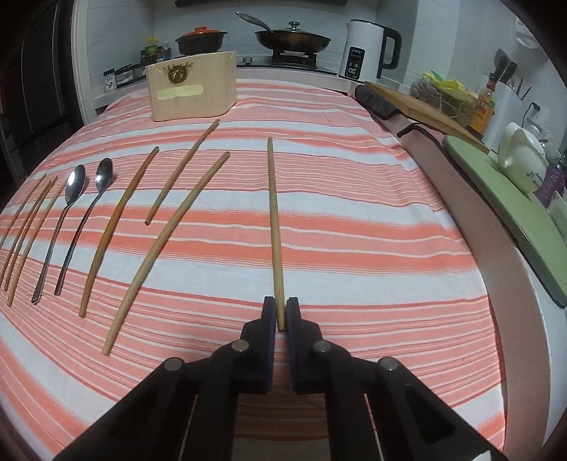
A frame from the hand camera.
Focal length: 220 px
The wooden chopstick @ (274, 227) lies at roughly 16.9 cm from the camera.
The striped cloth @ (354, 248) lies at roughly 16.0 cm from the camera.
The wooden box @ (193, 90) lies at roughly 29.0 cm from the camera.
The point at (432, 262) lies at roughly 15.1 cm from the camera.
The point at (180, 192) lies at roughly 19.1 cm from the camera.
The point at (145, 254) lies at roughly 14.4 cm from the camera.
